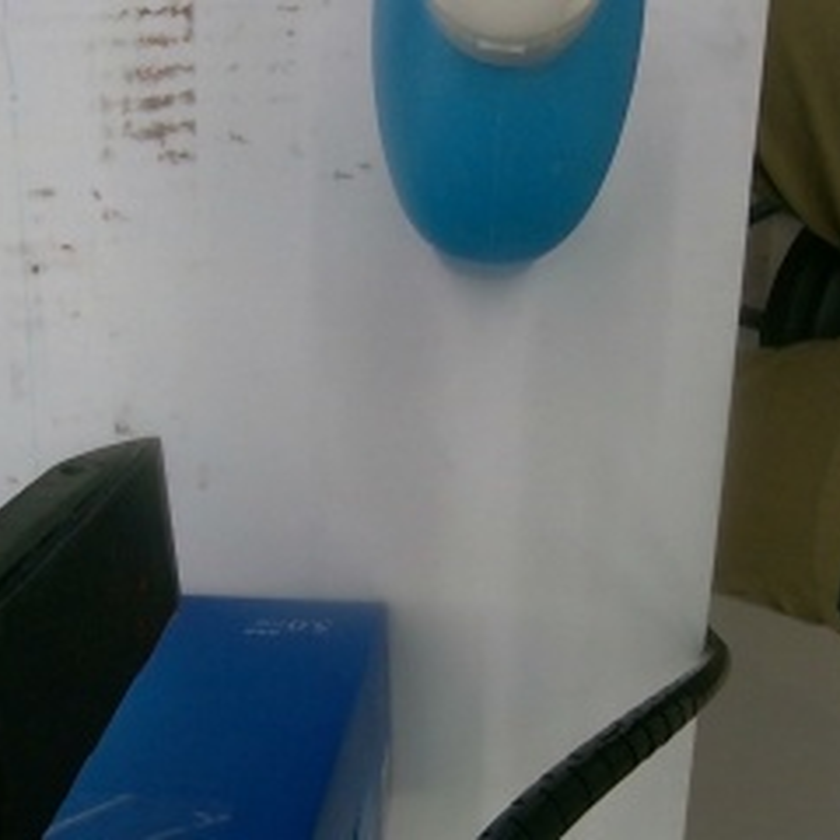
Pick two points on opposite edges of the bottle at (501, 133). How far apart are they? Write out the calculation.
Real size ≈ 4.8 cm
Edges: (383, 133), (621, 133)
Apparent size = 621 - 383 = 238 px
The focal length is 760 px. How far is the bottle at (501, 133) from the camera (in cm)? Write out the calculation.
Distance = focal length × real size / apparent size = 760 × 4.8 / 238 = 15.3 cm
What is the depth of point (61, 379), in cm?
32.9
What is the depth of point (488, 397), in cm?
31.9
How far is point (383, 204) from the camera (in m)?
0.31
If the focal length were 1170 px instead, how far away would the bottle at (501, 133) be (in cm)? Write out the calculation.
Distance = focal length × real size / apparent size = 1170 × 4.8 / 238 = 23.6 cm
